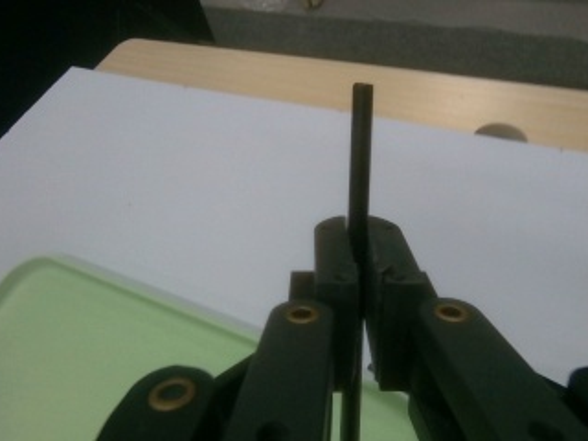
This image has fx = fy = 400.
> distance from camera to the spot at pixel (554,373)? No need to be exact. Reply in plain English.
The spot at pixel (554,373) lies at roughly 9 inches from the camera.
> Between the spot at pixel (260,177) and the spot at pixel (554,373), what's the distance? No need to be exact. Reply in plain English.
distance from the spot at pixel (260,177) to the spot at pixel (554,373) is roughly 11 inches
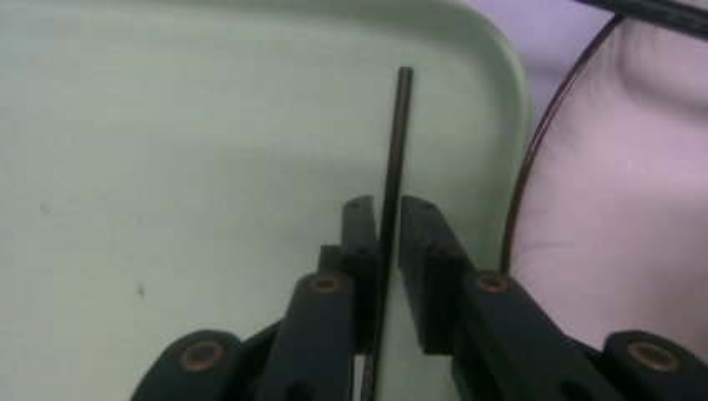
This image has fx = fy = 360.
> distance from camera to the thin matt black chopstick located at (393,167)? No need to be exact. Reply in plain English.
The thin matt black chopstick located at (393,167) lies at roughly 4 inches from the camera.
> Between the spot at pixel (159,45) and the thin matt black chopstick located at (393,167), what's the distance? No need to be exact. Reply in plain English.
distance from the spot at pixel (159,45) to the thin matt black chopstick located at (393,167) is roughly 4 inches
